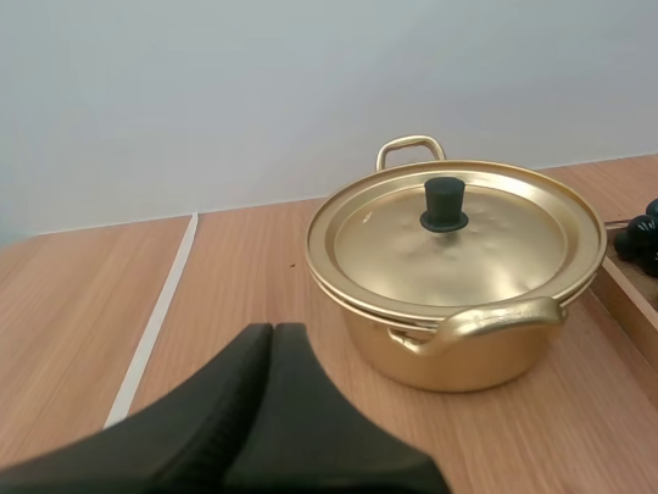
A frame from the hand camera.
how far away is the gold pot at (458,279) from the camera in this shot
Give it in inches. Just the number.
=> 9.5
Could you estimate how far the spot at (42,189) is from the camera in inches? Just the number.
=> 19.2
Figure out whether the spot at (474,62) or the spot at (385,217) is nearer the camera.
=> spot at (385,217)
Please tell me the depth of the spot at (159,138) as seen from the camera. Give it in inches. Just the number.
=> 18.2
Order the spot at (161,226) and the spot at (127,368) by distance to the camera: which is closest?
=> spot at (127,368)
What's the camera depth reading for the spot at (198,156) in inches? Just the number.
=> 18.6
